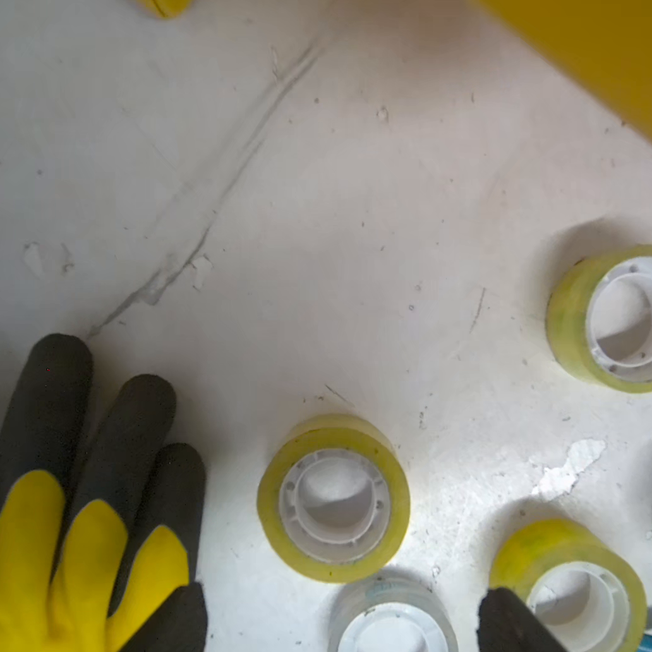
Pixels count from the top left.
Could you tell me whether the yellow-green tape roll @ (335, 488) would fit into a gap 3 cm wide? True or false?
false
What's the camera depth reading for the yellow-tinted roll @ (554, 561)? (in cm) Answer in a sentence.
Its depth is about 13.9 cm.
